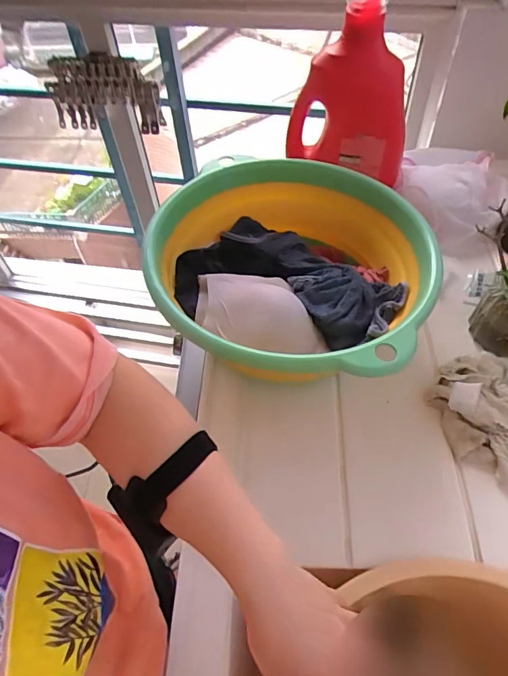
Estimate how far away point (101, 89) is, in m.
1.08
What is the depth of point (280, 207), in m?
0.52
